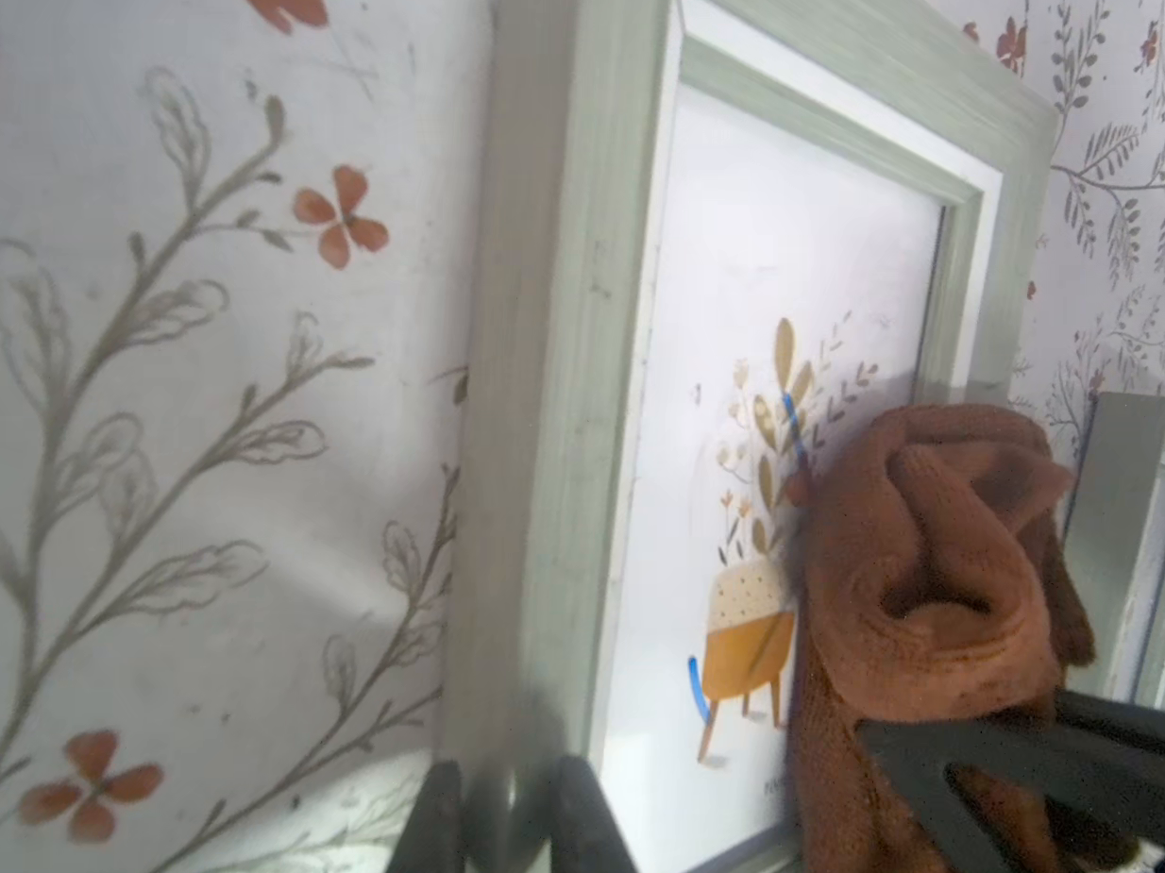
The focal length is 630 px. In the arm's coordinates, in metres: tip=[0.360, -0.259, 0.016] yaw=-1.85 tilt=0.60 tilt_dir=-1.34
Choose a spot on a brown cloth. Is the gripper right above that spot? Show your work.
Brown cloth: pixel (935, 578)
Going straight down, the gripper lands at: (478, 734)
Offset right in the picture ≈ 0.089 m
Offset up in the picture ≈ 0.017 m
Picture right, in the arm's axes = (cos(yaw), sin(yaw)) = (cos(-1.85), sin(-1.85)) = (-0.276, -0.961)
Picture up, in the arm's axes = (-sin(yaw), cos(yaw)) = (0.961, -0.276)
Move = offset right · picture right + offset up · picture up = 0.089 · (-0.276, -0.961) + 0.017 · (0.961, -0.276) = (-0.008, -0.090) m
Goal = tip + move = (0.360, -0.259) + (-0.008, -0.090) = (0.352, -0.349) m
Length of the move = √((-0.008)² + (-0.090)²) = 0.090 m
Lined up (within 0.02 m)? 0.090 ≥ 0.02, so no
